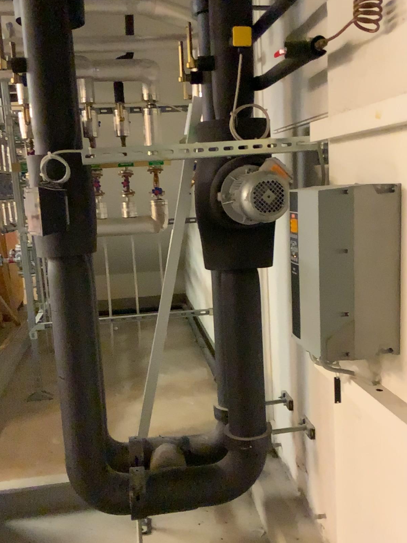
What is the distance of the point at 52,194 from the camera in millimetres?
1882

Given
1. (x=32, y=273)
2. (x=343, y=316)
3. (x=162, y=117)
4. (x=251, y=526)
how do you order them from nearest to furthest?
(x=343, y=316), (x=251, y=526), (x=162, y=117), (x=32, y=273)

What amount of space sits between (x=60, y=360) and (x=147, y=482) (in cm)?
59

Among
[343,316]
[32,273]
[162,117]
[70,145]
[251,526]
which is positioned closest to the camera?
[343,316]

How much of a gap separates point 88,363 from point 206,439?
2.40 feet

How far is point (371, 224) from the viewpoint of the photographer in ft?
4.15

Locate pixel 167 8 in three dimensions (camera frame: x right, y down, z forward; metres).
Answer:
(-0.20, -1.47, 3.03)

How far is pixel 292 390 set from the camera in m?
2.39

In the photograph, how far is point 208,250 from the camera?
2.04m

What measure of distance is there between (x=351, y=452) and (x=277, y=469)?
3.37ft

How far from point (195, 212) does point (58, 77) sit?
0.69 metres

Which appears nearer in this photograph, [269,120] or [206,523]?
[269,120]

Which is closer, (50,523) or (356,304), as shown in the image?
(356,304)

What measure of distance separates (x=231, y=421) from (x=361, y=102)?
143cm

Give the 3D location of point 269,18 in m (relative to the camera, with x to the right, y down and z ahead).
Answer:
(0.24, -0.91, 1.94)

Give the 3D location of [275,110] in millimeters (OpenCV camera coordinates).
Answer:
(278, -627, 2101)

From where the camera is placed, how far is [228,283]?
214 centimetres

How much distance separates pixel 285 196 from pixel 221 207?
13.3 inches

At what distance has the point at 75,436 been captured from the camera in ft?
6.72

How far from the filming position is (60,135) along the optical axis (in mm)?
1795

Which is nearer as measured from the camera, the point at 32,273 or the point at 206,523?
the point at 206,523

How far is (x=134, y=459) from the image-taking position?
88.7 inches

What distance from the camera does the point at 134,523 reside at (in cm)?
247
